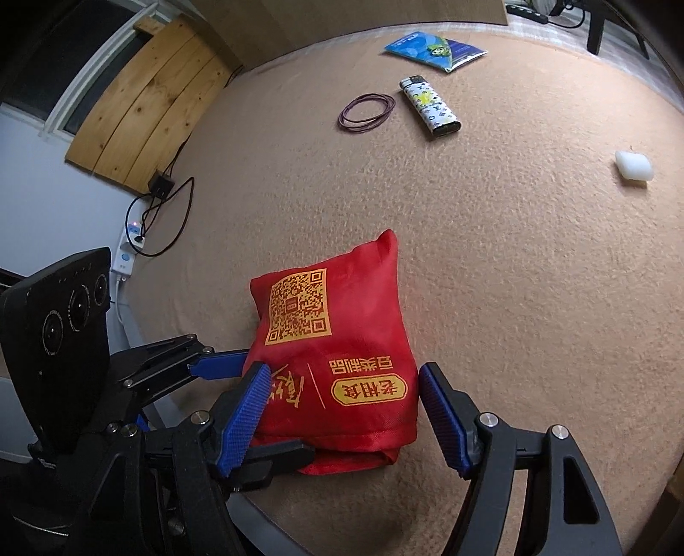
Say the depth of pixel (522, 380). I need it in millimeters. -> Along the camera's viewing axis, pixel (522, 380) is 104 mm out.
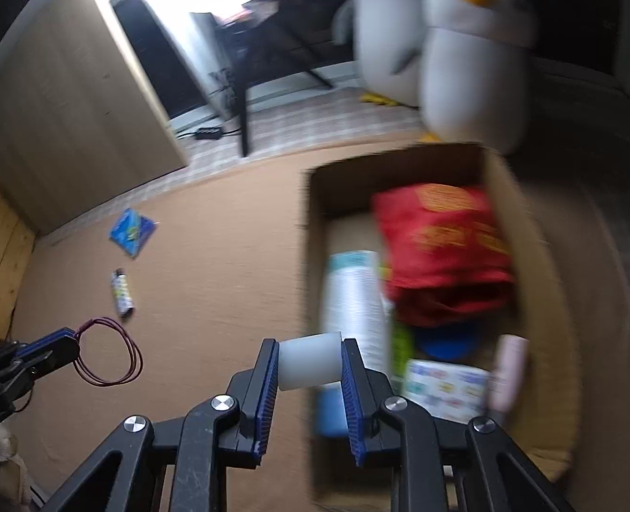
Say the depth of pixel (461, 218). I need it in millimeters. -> Along the camera's viewing axis, pixel (461, 218) is 195 mm out.
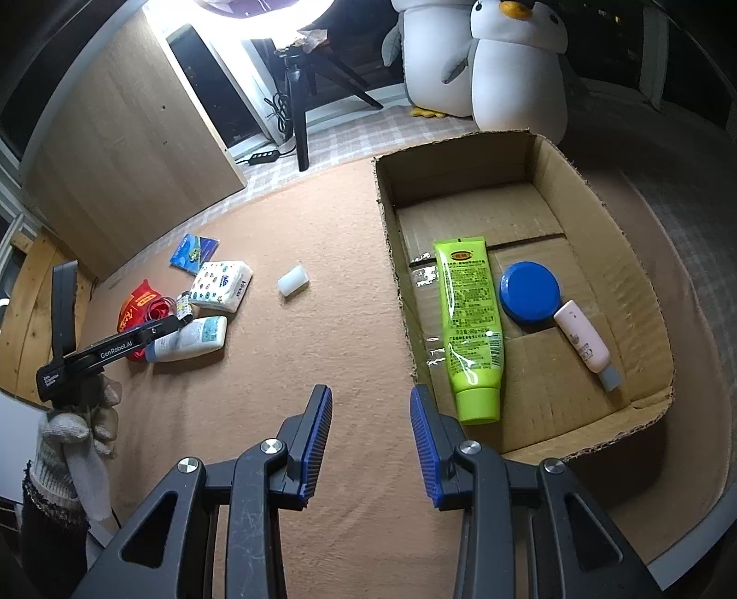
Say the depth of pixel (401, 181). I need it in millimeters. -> Along the camera's viewing axis, pixel (401, 181) is 249 mm out.
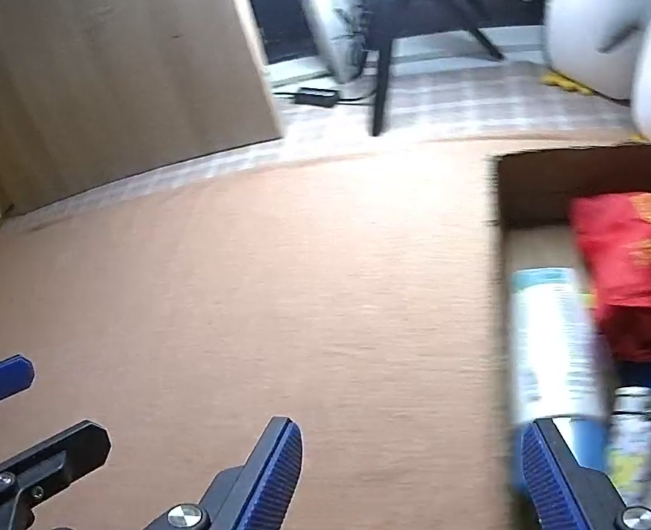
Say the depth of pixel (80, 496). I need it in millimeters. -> Along the camera's viewing axis, pixel (80, 496) is 308 mm out.
